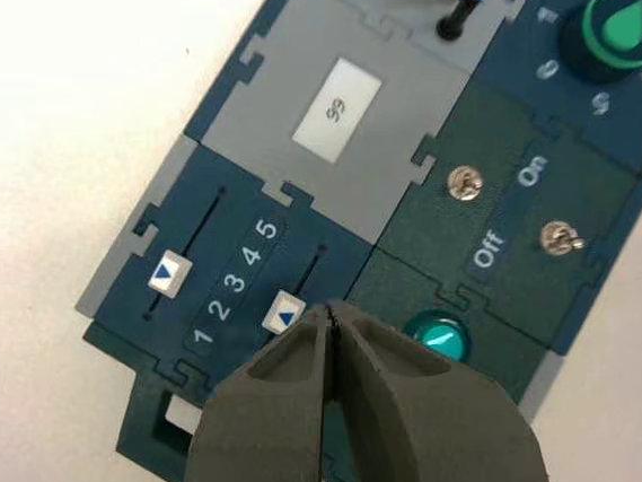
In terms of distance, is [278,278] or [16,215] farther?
[16,215]

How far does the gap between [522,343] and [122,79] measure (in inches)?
11.59

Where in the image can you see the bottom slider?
[286, 313]

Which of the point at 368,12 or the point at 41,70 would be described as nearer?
the point at 368,12

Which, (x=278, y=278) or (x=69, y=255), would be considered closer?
(x=278, y=278)

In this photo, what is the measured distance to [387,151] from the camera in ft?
0.812

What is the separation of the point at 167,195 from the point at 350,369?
15.6 cm

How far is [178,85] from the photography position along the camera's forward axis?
32.7cm

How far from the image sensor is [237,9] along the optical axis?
0.333m

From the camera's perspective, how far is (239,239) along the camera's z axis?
0.780 ft

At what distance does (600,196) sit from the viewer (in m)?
0.255

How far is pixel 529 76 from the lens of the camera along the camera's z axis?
0.255 m

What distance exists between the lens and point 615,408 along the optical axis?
0.341m

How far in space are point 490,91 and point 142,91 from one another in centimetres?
22.0

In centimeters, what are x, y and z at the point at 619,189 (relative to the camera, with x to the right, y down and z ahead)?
(15.2, -2.7, 25.6)

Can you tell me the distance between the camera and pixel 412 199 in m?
0.247

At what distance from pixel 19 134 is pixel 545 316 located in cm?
33.8

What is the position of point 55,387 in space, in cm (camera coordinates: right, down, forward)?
(-17.3, 9.6, 30.9)
